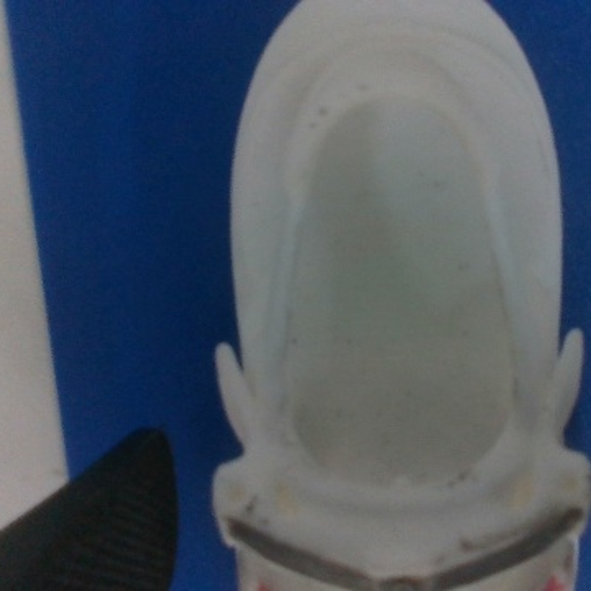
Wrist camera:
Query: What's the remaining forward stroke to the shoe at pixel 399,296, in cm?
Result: 2.0
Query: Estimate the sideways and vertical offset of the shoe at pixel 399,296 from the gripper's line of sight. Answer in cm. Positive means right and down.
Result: [+0.0, -2.3]
